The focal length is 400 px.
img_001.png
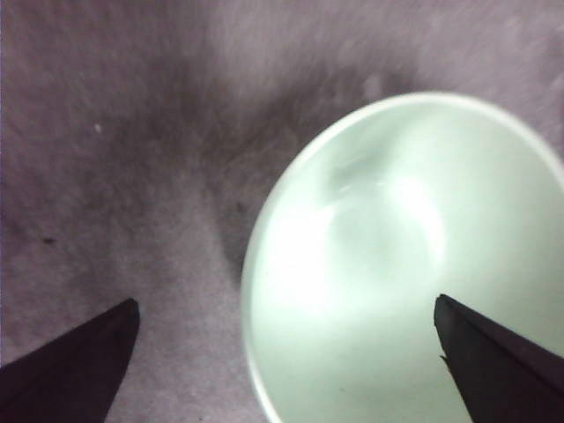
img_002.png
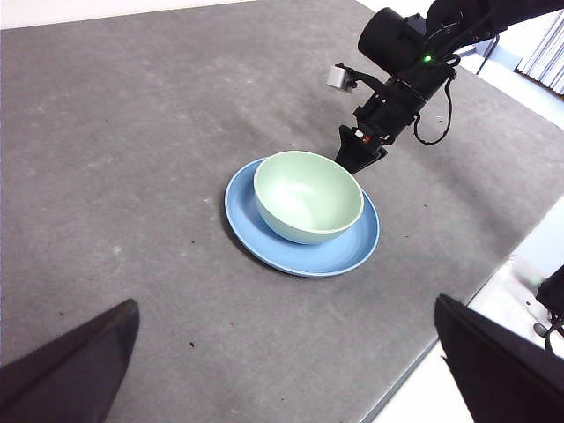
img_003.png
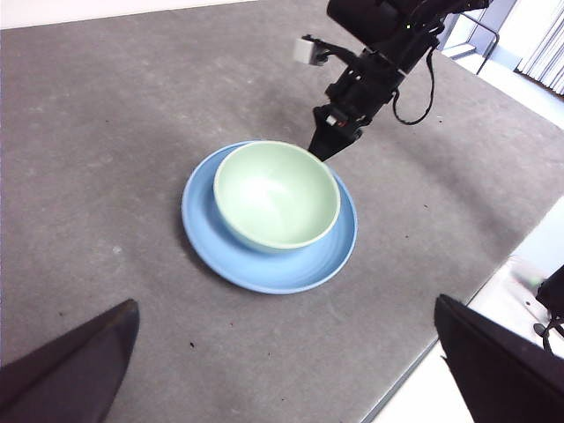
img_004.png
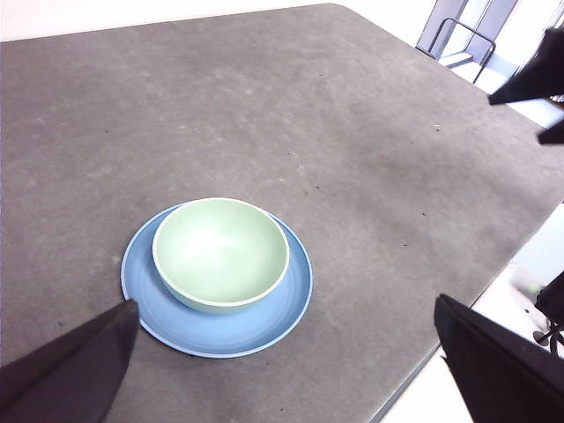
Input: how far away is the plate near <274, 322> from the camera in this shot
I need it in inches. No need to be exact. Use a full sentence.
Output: Relative to the camera, the plate near <274, 322> sits at a depth of 16 inches.
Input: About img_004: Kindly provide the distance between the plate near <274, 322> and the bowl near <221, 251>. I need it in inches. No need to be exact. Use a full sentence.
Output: The distance separating the plate near <274, 322> and the bowl near <221, 251> is roughly 4 inches.
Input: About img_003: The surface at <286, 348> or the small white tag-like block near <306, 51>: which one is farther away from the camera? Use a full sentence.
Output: Of the two, the surface at <286, 348> and the small white tag-like block near <306, 51>, the farther is the small white tag-like block near <306, 51>.
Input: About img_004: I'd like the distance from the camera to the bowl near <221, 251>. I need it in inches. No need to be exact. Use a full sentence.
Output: Seen from the camera, the bowl near <221, 251> lies at a depth of 19 inches.
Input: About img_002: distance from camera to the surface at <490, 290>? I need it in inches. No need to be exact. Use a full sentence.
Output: Along the camera's viewing axis, the surface at <490, 290> is 20 inches out.
